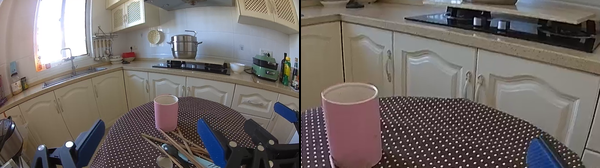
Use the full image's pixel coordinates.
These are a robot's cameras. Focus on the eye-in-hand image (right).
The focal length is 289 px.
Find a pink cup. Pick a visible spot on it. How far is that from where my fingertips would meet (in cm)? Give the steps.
Where the fingertips would meet: at (414, 138), depth ≈ 12.9 cm
Pink cup: at (353, 126), depth ≈ 37.4 cm
Ahead = object depth − fingertip depth = 37.4 − 12.9 = 24.5 cm
Right of the fingertips ≈ -8.0 cm
Down from the fingertips ≈ 5.3 cm
Distance = √(ahead² + right² + down²) = √(24.5² + (-8.0)² + 5.3²) = 26.3 cm
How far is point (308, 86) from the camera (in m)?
1.392
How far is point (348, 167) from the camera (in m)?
0.391
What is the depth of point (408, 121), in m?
0.536
